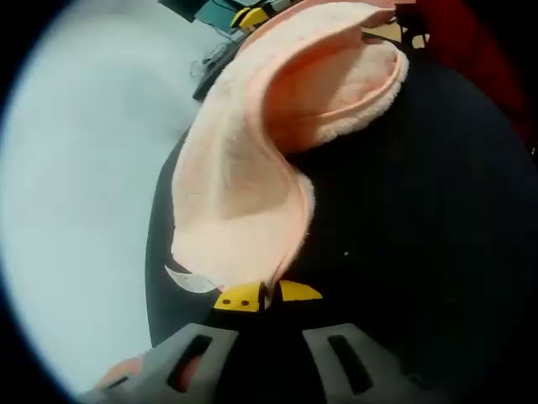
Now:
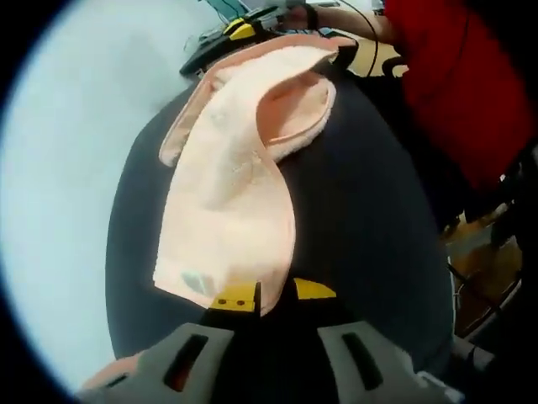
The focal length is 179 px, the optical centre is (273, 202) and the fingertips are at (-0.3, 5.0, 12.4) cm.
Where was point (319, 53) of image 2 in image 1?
[369, 8]
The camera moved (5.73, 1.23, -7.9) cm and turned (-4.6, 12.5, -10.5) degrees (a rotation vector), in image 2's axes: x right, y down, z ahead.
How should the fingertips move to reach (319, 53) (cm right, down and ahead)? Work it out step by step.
Same point in image 1: (369, 8)
Lens distortion: too large to triangulate
Depth ≈ 15.3 cm
Right of the camera ≈ 5.4 cm
Down from the camera ≈ -17.9 cm
From the fingertips = (right, down, depth) - fingertips = (5.4, -17.9, 15.3) - (-0.3, 5.0, 12.4) = (5.7, -22.9, 2.9) cm
Would the fingertips close on that exact spot? no
